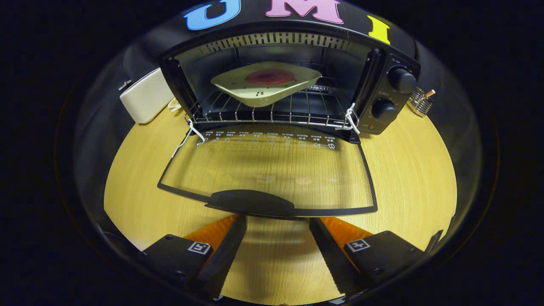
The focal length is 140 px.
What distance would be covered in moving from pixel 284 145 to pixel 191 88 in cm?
17.6

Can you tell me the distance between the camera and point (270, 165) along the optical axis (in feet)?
0.62

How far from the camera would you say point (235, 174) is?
18.3 cm

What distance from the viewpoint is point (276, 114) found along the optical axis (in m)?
0.18

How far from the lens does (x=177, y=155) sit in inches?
8.05

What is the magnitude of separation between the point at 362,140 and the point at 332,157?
0.289 feet

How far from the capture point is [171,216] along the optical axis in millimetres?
154

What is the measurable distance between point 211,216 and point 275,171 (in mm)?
113

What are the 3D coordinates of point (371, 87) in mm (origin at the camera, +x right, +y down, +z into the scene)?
(112, -95, 112)

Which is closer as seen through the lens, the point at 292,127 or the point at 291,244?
the point at 291,244

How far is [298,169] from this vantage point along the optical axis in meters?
0.18

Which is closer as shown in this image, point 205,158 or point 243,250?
point 243,250

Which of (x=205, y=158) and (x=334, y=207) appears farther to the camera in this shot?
(x=205, y=158)

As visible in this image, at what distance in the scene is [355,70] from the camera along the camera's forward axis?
0.12m

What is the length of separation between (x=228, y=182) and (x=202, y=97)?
162 mm

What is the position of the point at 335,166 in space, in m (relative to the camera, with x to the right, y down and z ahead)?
(0.083, 0.013, 0.182)

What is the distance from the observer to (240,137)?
21.7 cm
